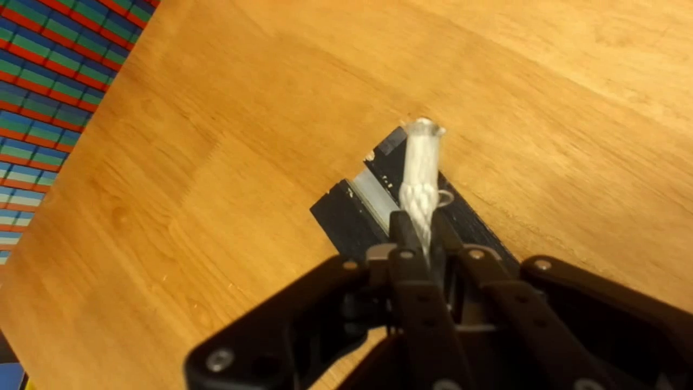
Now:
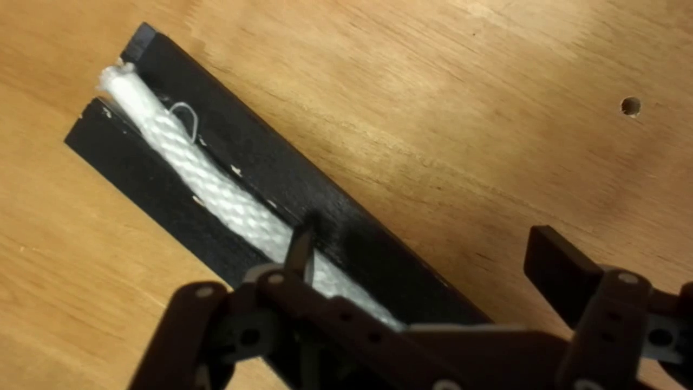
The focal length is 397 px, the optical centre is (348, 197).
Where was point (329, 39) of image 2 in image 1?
[546, 155]
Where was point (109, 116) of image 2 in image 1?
[351, 195]
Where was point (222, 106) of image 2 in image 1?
[453, 205]
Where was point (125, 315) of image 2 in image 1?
hidden
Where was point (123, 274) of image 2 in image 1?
hidden
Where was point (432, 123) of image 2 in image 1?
[655, 255]
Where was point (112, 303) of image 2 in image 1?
hidden
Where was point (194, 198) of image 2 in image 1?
hidden
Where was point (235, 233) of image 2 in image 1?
hidden
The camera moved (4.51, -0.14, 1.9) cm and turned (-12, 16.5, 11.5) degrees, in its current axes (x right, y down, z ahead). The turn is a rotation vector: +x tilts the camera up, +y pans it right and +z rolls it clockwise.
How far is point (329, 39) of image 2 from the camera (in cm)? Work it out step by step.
Match in image 1: (546, 155)
Lens distortion: small
With the camera's turn undone = (546, 155) rotated by (12, -16.5, -11.5) degrees = (405, 49)
Parallax in x = 405 - 329 = 76 px
Pixels from centre = 405 - 348 = 57 px
Depth = (focal length × move right - pixels from centre × move ahead) / parallax = (397 × 4.51 - 57 × 1.9) / 76 = (1790.47 - 108.3) / 76 = 1682.17 / 76 = 22.1 cm
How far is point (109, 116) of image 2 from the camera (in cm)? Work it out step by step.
Match in image 1: (351, 195)
Lens distortion: small
With the camera's turn undone = (351, 195) rotated by (12, -16.5, -11.5) degrees = (223, 120)
Parallax in x = 223 - 109 = 114 px
Pixels from centre = 223 - 348 = -125 px
Depth = (focal length × move right - pixels from centre × move ahead) / parallax = (397 × 4.51 - (-125) × 1.9) / 114 = (1790.47 - (-237.5)) / 114 = 2027.97 / 114 = 17.8 cm
